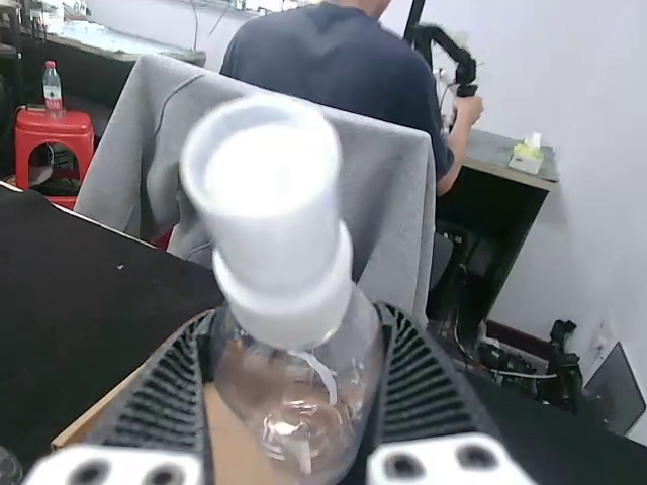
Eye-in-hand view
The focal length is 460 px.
(1) Find the depth of the surface at (637, 49). (in feet) Round it. Just the number.
Solution: 4
(2) distance camera the surface at (66, 67)
(in feet) Round it. Just the number.
Solution: 8
(3) How long would a straight line from the surface at (89, 25) to the surface at (383, 270) be (feet)? Round it. Just the number.
Solution: 9
(4) which is nearer, the surface at (614, 18) or the surface at (258, 404)
Solution: surface at (258, 404)
(5) What is the distance between the camera and the surface at (160, 23) (feet)? Round it. Just the number.
Solution: 8
(6) I want to know how far the surface at (383, 270) is from the camera. (in feet) Round it. Just the number.
Solution: 2
